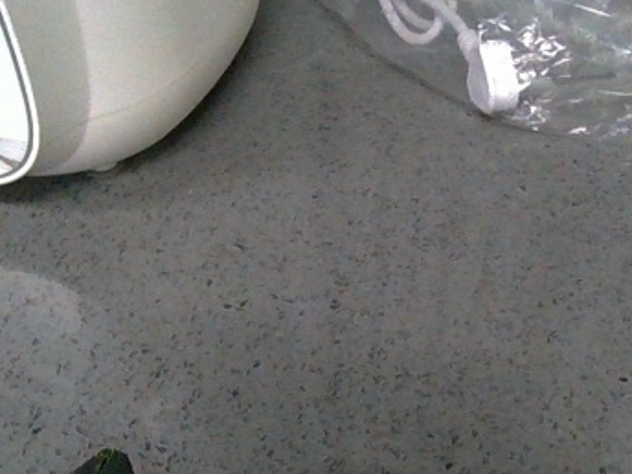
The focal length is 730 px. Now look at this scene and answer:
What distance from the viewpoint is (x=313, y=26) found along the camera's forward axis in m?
0.445

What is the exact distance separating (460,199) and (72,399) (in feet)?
0.595

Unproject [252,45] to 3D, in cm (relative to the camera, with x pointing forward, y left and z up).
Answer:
(43.0, 3.5, 10.8)

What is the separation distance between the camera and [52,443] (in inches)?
9.45

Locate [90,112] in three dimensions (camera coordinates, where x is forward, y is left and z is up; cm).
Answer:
(29.4, 8.7, 4.7)

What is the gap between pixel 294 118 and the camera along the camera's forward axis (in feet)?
1.234

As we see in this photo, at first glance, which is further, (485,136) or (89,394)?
(485,136)

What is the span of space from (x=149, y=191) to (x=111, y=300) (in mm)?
66

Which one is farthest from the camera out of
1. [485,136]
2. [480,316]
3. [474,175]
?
[485,136]

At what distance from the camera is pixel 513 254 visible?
0.984 feet

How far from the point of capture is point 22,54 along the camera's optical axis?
0.259 metres

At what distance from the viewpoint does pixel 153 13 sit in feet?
0.964

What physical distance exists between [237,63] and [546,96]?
0.553ft

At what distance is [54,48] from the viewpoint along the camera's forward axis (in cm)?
26.8

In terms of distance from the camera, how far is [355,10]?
43.4 cm

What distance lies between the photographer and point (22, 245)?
31.2 cm

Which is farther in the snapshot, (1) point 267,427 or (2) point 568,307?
(2) point 568,307

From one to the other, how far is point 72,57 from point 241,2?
0.113 meters

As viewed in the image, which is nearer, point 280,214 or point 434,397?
point 434,397

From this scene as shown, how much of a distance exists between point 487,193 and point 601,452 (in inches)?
5.33

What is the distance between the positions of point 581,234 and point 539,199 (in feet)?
0.090

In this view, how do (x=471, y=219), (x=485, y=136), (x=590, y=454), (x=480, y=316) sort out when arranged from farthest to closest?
1. (x=485, y=136)
2. (x=471, y=219)
3. (x=480, y=316)
4. (x=590, y=454)

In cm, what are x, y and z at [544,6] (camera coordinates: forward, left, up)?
(35.8, -11.0, 11.1)
